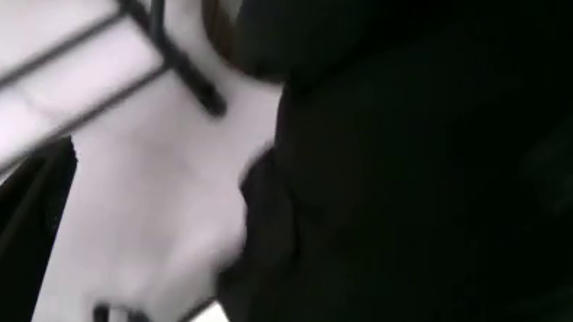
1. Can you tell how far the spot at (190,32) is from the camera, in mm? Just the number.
900
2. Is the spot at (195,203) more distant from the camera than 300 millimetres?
Yes
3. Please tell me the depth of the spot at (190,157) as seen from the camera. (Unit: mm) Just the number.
819
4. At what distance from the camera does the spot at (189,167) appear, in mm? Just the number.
812
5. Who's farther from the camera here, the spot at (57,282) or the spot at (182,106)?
spot at (182,106)
